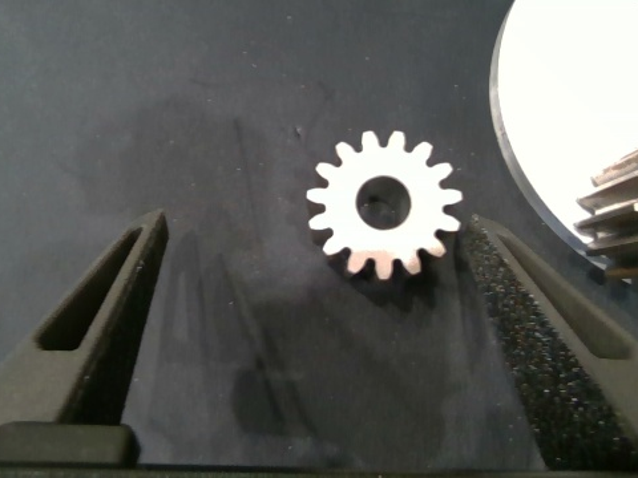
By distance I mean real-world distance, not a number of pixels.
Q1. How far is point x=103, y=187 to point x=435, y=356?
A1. 12.5 centimetres

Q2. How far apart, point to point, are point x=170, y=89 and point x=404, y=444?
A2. Close to 14.2 centimetres.

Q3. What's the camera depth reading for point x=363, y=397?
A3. Estimated at 13.6 centimetres.

